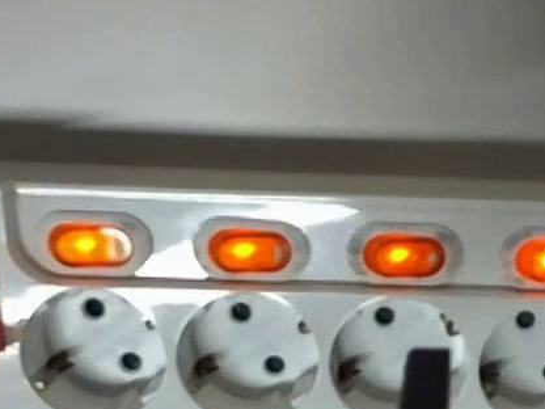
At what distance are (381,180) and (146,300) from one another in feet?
0.24

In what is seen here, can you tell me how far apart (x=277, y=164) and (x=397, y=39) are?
0.169 feet

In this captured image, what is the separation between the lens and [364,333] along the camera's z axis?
0.932 ft

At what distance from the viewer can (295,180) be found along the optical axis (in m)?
0.28

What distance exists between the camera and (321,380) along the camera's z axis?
27.5 centimetres

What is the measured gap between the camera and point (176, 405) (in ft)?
0.93

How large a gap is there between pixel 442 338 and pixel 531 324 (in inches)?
1.07

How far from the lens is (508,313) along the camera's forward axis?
0.27 m

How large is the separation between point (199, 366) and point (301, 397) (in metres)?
0.03

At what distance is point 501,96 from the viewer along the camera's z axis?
0.28m

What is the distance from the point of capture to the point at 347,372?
287 mm

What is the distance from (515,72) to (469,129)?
0.02 meters

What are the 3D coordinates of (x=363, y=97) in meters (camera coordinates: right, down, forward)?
(0.027, -0.031, 0.287)

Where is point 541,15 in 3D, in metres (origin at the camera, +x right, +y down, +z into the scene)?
(0.077, -0.055, 0.274)

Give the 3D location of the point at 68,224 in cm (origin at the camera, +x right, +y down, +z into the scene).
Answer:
(-5.3, 0.6, 27.6)

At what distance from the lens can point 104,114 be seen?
29.9 centimetres

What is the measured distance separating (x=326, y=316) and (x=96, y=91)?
94mm

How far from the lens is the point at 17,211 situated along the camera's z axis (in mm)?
278
